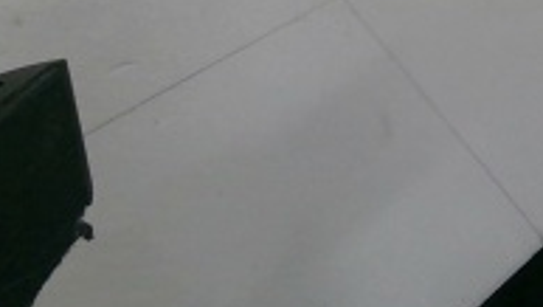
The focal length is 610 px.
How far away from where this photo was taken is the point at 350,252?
17.6cm

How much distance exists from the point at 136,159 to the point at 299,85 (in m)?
0.06

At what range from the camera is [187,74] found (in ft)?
0.62

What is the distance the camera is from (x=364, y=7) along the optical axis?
20.8 cm

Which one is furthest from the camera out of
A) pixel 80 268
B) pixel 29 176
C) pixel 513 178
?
pixel 513 178

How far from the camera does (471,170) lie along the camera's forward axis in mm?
191

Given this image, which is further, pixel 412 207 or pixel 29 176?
pixel 412 207

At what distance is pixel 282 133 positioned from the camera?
0.19 m

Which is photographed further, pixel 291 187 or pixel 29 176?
pixel 291 187

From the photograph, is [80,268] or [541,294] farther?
[541,294]

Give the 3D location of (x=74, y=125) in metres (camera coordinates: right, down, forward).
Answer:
(-0.027, -0.004, 0.087)

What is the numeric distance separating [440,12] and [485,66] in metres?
0.03

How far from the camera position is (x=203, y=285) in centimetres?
16.8

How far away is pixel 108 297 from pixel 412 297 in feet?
0.27

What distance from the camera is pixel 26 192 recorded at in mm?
78

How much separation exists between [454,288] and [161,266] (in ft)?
0.28

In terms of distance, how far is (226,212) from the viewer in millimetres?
176

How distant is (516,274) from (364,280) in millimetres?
51

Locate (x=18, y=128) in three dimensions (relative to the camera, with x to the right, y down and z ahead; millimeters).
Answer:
(-30, -3, 76)

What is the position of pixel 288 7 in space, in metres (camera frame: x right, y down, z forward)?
(0.006, -0.049, 0.204)

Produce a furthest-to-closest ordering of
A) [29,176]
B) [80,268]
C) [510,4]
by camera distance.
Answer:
[510,4]
[80,268]
[29,176]

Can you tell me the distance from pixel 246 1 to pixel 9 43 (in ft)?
0.24

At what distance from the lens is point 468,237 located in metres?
0.18
